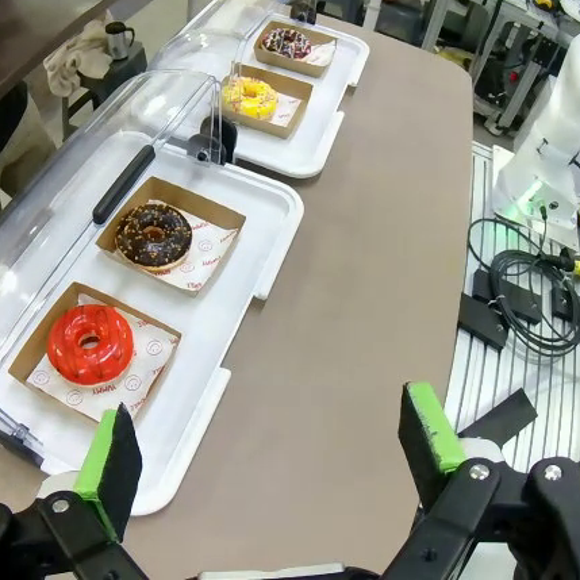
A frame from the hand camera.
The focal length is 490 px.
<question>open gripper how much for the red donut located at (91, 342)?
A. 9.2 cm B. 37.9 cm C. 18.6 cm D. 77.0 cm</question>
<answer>A</answer>
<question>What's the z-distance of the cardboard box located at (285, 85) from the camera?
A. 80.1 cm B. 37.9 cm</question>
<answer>A</answer>
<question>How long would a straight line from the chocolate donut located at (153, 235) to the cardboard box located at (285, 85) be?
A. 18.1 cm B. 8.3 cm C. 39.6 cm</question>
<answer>C</answer>
